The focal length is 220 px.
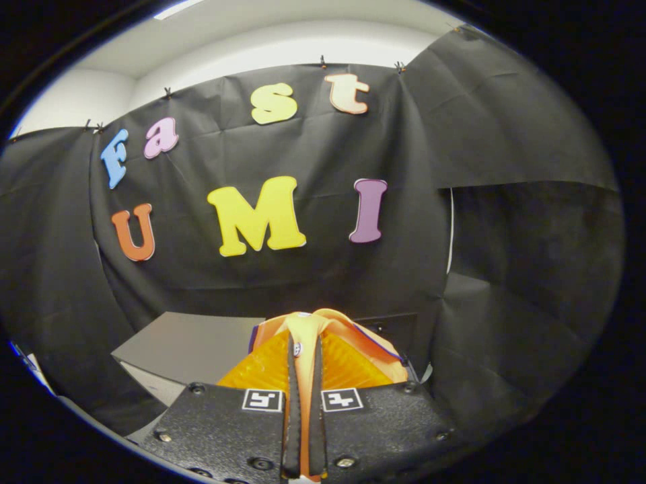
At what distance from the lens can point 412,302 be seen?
0.868m

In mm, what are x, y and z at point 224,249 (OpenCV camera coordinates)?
(-389, 32, 796)

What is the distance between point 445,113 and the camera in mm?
526

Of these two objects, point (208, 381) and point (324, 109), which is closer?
point (208, 381)

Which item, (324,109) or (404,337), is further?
(324,109)

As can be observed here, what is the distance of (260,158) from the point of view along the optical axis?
73.8 centimetres

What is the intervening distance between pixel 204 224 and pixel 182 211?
132 millimetres

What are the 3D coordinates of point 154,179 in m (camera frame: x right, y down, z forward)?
(-0.754, -0.334, 0.716)

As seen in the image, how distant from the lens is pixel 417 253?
32.96 inches

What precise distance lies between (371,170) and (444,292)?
0.673 metres

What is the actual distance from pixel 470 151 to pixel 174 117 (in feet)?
3.989

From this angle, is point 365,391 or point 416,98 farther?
point 416,98

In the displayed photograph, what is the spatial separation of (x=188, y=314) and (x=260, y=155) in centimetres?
69.9

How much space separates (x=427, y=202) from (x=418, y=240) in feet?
0.598

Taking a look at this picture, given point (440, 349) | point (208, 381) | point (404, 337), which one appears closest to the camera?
point (208, 381)

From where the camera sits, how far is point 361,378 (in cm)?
7.9

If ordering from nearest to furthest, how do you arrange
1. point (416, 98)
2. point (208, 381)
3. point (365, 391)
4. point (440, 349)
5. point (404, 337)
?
1. point (365, 391)
2. point (208, 381)
3. point (404, 337)
4. point (416, 98)
5. point (440, 349)

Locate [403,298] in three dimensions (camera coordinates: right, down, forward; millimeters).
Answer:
(357, 280, 878)

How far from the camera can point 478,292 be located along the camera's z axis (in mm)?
658

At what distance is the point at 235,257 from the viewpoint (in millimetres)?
815

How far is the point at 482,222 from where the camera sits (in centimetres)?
61.8

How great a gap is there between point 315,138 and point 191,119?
0.582m

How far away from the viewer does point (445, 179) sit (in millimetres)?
674
